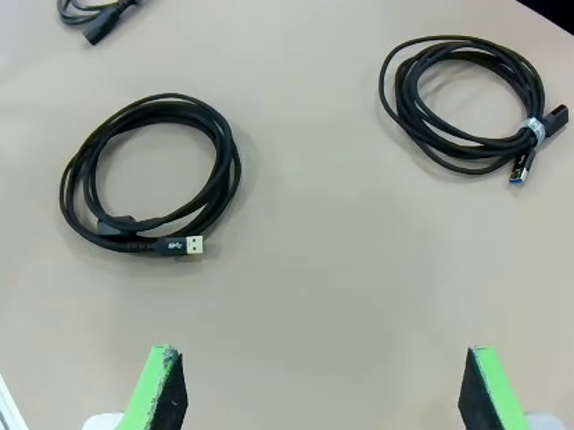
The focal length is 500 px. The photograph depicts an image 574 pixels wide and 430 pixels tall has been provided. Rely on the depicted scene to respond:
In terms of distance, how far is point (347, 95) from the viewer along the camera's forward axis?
1.388 feet

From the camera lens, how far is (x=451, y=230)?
0.35 meters

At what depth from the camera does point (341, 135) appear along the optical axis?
15.87 inches

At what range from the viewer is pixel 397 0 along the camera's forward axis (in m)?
0.48

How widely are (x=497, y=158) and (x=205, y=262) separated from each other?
0.784 ft

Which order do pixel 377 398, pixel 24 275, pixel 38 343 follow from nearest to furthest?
pixel 377 398, pixel 38 343, pixel 24 275

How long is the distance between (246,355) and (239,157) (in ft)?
0.52

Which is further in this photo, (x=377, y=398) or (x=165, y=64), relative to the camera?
(x=165, y=64)

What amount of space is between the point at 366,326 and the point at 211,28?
0.34 m

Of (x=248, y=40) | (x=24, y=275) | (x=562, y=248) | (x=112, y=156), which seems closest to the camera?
(x=562, y=248)

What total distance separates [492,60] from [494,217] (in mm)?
157

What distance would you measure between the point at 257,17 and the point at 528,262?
355mm

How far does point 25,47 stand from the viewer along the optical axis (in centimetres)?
54.6

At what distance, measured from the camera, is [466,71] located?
41.9cm

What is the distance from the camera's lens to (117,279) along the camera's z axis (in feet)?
1.22

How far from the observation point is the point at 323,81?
435 millimetres

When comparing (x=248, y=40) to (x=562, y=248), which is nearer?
(x=562, y=248)

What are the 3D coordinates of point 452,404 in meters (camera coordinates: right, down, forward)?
(0.105, 0.120, 0.292)

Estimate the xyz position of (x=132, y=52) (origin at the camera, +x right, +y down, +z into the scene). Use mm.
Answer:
(-165, -174, 499)

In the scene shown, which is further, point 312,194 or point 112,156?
point 112,156

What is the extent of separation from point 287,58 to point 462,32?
17.1cm

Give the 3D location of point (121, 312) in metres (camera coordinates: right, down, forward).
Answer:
(-0.125, 0.072, 0.358)

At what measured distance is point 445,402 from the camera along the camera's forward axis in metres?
0.29
